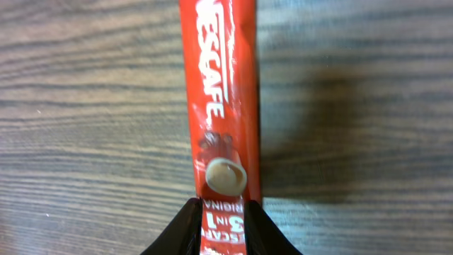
Prompt: Gripper pointing at the orange-ended packet at [217, 20] with under 3 cm of offset from its axis?
Response: no

